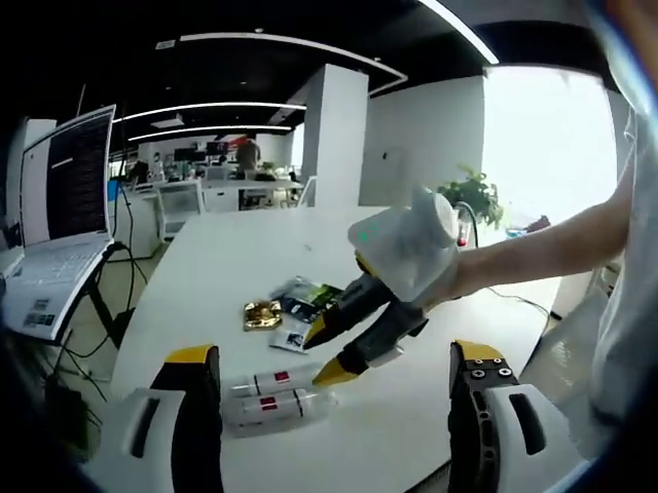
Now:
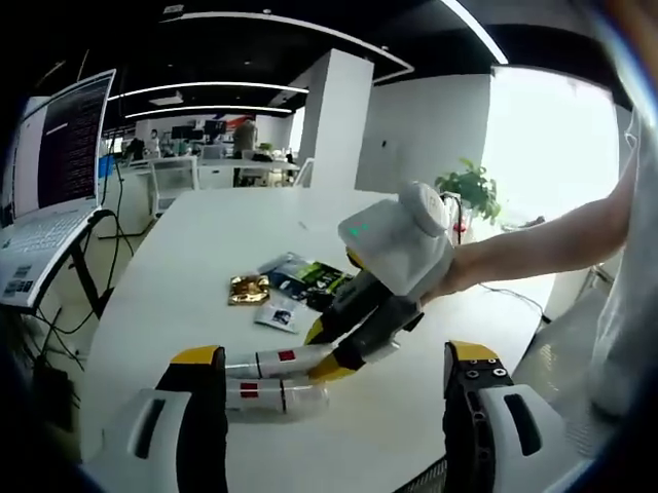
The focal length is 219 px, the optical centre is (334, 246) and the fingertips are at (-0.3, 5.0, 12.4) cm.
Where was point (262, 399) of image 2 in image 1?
[280, 410]
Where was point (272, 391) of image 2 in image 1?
[288, 402]
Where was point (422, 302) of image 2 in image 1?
[427, 308]
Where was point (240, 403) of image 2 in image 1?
[260, 416]
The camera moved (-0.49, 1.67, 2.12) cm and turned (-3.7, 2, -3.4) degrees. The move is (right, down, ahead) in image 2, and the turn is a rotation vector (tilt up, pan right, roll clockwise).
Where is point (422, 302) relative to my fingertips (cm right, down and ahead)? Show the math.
In image 1: (427, 308)
Lens distortion: too large to triangulate
Depth: about 16.8 cm
Right of the camera: about 7.3 cm
Down from the camera: about 4.7 cm
Offset = (right, down, depth) - fingertips = (7.3, 4.7, 16.8) - (-0.3, 5.0, 12.4) = (7.6, -0.3, 4.4) cm
Between the fingers? no
